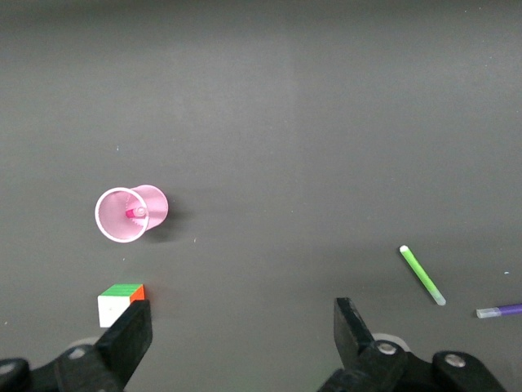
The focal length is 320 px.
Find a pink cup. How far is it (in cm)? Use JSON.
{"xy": [126, 212], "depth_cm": 57.8}
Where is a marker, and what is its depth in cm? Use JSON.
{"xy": [404, 251], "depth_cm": 56.8}
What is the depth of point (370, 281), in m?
0.590
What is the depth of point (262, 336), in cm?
61.9
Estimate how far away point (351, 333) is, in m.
0.118
